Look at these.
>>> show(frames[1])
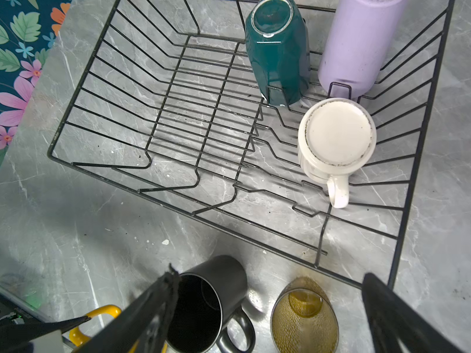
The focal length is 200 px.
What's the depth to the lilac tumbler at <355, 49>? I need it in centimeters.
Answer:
From the lens, the lilac tumbler at <355, 49> is about 19.8 centimetres away.
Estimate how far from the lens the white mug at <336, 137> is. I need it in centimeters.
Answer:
The white mug at <336, 137> appears at a camera distance of 19.5 centimetres.
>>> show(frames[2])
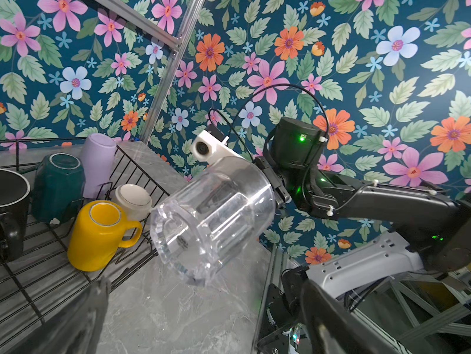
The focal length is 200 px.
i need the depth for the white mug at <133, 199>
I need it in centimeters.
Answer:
The camera is separated from the white mug at <133, 199> by 39.1 centimetres.
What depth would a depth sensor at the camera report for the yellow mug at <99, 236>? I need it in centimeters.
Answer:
The picture puts the yellow mug at <99, 236> at a depth of 28.1 centimetres.
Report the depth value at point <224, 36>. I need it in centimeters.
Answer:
Along the camera's viewing axis, point <224, 36> is 72.2 centimetres out.
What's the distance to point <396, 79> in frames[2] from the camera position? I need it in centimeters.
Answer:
The range from the camera to point <396, 79> in frames[2] is 62.9 centimetres.
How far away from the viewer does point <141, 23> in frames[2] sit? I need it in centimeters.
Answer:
Point <141, 23> in frames[2] sits 55.4 centimetres from the camera.
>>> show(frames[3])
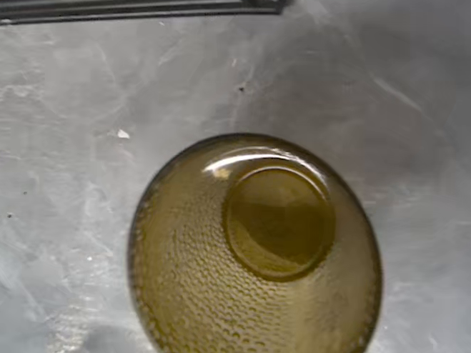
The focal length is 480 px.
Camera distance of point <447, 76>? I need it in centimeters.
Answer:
The depth of point <447, 76> is 20.1 centimetres.
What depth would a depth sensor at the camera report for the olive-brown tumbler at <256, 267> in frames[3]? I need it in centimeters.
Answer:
The picture puts the olive-brown tumbler at <256, 267> in frames[3] at a depth of 14.2 centimetres.
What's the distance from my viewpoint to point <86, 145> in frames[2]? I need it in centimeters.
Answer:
In camera coordinates, point <86, 145> in frames[2] has a depth of 38.4 centimetres.
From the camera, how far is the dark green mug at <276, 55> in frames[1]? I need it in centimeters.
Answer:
The scene depth at the dark green mug at <276, 55> in frames[1] is 21.5 centimetres.
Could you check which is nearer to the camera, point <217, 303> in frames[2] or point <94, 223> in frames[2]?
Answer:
From the camera's viewpoint, the closer of point <217, 303> in frames[2] and point <94, 223> in frames[2] is point <94, 223> in frames[2].
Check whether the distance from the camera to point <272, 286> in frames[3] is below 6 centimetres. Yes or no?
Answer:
no
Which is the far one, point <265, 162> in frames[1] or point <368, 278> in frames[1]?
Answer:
From the camera's viewpoint, the farther of point <265, 162> in frames[1] and point <368, 278> in frames[1] is point <265, 162> in frames[1].
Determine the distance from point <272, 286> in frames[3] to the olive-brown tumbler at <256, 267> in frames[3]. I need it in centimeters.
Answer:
distance from point <272, 286> in frames[3] to the olive-brown tumbler at <256, 267> in frames[3] is roughly 0.7 centimetres
